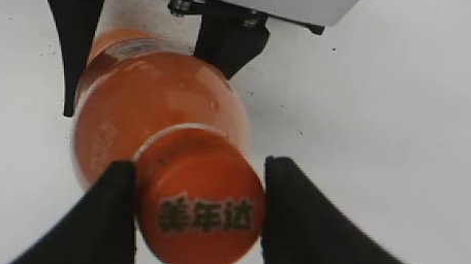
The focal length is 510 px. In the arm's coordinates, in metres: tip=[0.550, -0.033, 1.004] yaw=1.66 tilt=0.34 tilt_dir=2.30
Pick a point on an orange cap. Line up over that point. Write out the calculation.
Orange cap: pixel (200, 193)
Going straight down, the gripper lands at: (202, 200)
Error right in the image ≈ -0.003 m
Error up in the image ≈ 0.007 m
Image right, in the arm's axes = (cos(yaw), sin(yaw)) = (cos(1.66), sin(1.66)) = (-0.089, 0.996)
Image up, in the arm's axes = (-sin(yaw), cos(yaw)) = (-0.996, -0.089)
Move = error right · image right + error up · image up = -0.003 · (-0.089, 0.996) + 0.007 · (-0.996, -0.089) = (-0.007, -0.004) m
New position = tip + move = (0.550, -0.033) + (-0.007, -0.004) = (0.543, -0.037) m
Length of the move = √((-0.007)² + (-0.004)²) = 0.008 m
Lined up already (within 0.02 m)? 0.008 < 0.02, so yes
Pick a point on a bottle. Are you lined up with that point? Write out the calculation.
Bottle: pixel (155, 107)
Going straight down, the gripper lands at: (202, 200)
Error right in the image ≈ -0.005 m
Error up in the image ≈ 0.018 m
Image right, in the arm's axes = (cos(yaw), sin(yaw)) = (cos(1.66), sin(1.66)) = (-0.089, 0.996)
Image up, in the arm's axes = (-sin(yaw), cos(yaw)) = (-0.996, -0.089)
Move = error right · image right + error up · image up = -0.005 · (-0.089, 0.996) + 0.018 · (-0.996, -0.089) = (-0.017, -0.007) m
New position = tip + move = (0.550, -0.033) + (-0.017, -0.007) = (0.533, -0.040) m
Length of the move = √((-0.017)² + (-0.007)²) = 0.018 m
Lined up (within 0.02 m)? 0.018 < 0.02, so yes
